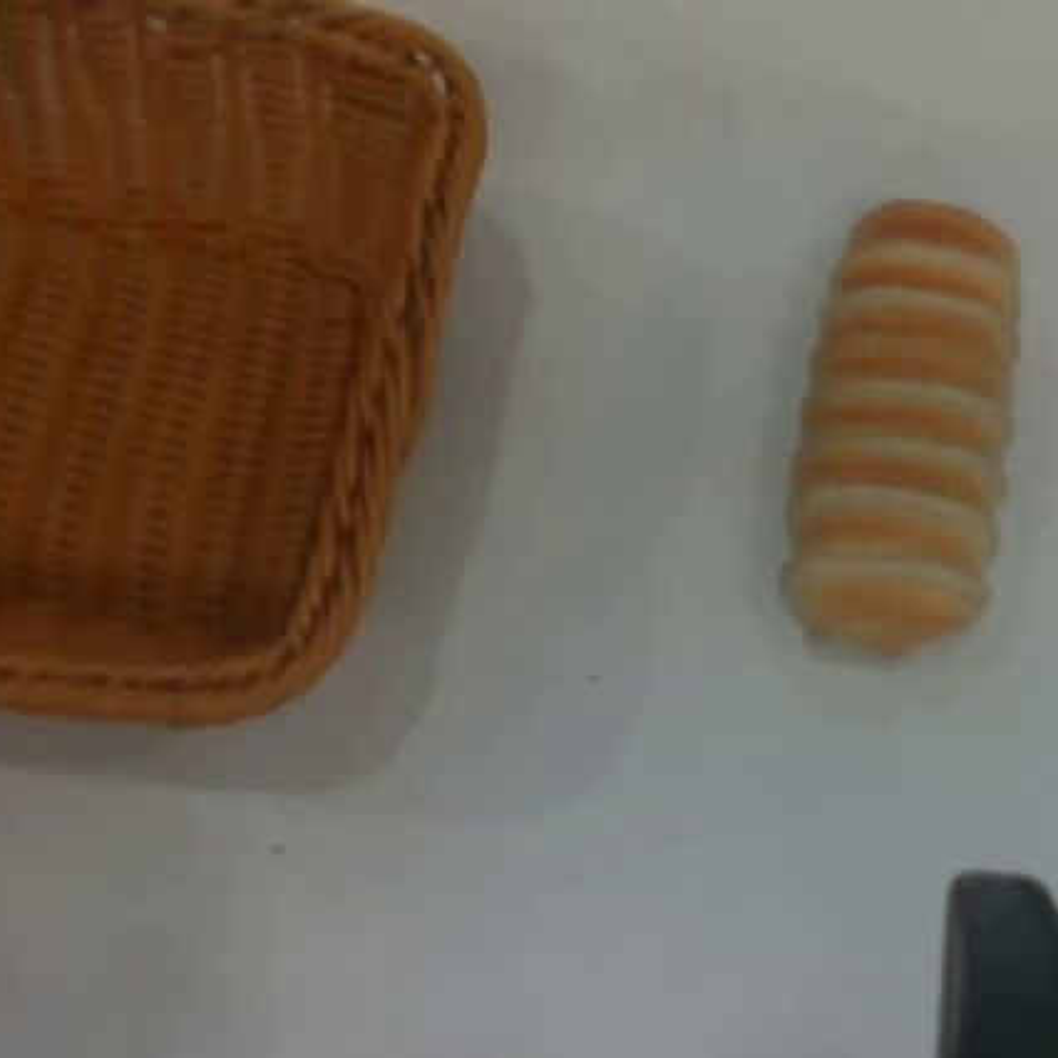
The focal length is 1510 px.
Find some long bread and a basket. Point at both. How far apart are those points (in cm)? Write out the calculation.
Long bread: pixel (905, 428), depth ≈ 44.0 cm
Basket: pixel (157, 346), depth ≈ 47.5 cm
Offset in the image plane ≈ 23.1 cm
Depth offset = 47.5 - 44.0 = 3.5 cm
Distance = √(offset in the image plane² + depth offset²) = √(23.1² + 3.5²) = 23.4 cm
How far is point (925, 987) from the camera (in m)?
0.43
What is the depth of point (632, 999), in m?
0.43
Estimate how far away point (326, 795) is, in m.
0.44
